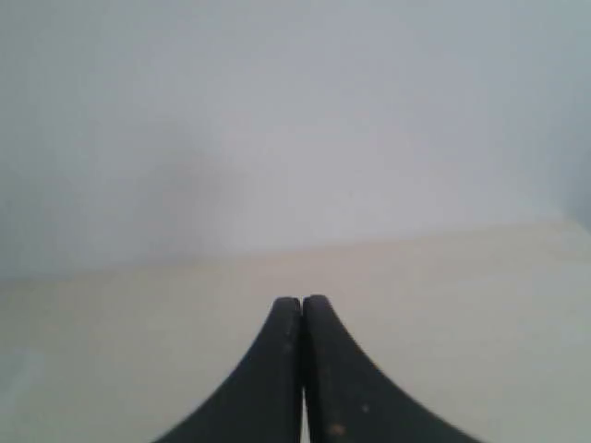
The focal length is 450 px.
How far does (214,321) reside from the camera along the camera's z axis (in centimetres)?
54.4

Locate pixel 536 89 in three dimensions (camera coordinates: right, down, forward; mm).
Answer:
(295, -140, 560)

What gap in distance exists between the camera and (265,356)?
8.7 centimetres

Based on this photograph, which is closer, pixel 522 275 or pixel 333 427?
pixel 333 427

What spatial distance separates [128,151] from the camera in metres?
0.58

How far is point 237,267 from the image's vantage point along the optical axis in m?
0.66

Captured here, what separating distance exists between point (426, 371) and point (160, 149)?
0.40 meters

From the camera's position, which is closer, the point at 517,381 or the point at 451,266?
the point at 517,381

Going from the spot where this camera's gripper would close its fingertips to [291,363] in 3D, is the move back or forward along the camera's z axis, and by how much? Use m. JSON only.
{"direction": "back", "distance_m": 0.033}

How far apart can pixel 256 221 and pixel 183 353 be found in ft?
0.66

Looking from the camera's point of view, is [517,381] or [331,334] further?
[517,381]

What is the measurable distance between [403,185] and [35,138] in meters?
0.47

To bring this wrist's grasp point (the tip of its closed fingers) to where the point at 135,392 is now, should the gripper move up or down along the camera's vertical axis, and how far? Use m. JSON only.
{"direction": "down", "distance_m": 0.152}

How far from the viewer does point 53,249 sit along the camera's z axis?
0.63 meters

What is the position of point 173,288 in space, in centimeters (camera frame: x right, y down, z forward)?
(-16.6, 11.6, 62.8)

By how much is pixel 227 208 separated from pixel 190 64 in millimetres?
190

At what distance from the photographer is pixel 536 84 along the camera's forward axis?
0.56 metres

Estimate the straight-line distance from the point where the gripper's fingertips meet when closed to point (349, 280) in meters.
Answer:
0.48

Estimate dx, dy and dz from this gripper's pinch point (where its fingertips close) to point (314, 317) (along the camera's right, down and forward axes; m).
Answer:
(0.003, -0.007, -0.015)

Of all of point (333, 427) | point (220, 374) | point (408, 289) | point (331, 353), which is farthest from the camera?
point (408, 289)

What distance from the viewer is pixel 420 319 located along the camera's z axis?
1.649 feet

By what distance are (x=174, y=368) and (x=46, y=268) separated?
0.29m

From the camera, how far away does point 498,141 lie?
0.59 m

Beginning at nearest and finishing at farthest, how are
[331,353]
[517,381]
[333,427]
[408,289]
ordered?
[333,427] → [331,353] → [517,381] → [408,289]

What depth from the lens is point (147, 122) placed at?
0.56 metres

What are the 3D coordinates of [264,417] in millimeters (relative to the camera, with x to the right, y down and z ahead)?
(-4, 31, 67)

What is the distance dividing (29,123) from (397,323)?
49.7 centimetres
